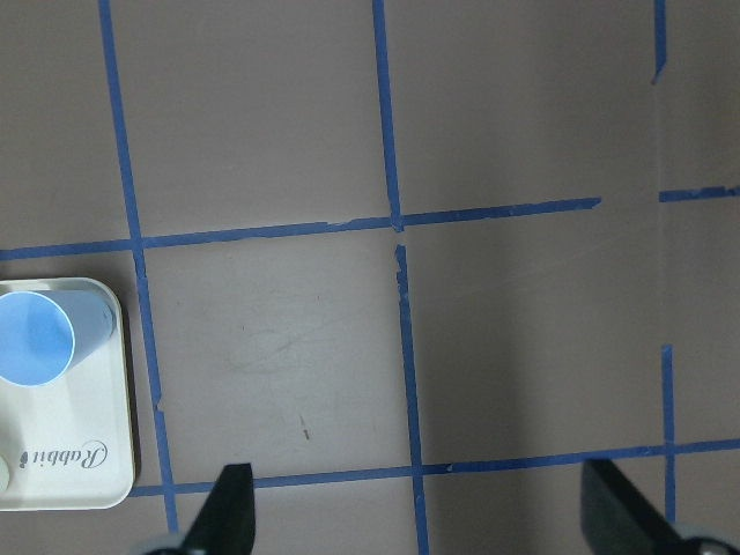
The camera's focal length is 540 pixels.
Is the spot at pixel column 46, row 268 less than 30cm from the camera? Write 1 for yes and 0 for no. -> 0
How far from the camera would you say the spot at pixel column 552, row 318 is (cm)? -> Approx. 49.7cm.
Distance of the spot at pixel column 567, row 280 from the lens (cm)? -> Approx. 49.3cm.
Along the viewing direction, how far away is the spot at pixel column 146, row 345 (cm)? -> Approx. 50.5cm.
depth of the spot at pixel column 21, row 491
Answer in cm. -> Approx. 51.9cm.
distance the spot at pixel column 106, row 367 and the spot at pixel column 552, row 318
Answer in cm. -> Approx. 41.9cm.
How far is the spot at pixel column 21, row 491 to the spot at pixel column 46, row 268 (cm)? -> Approx. 22.1cm.
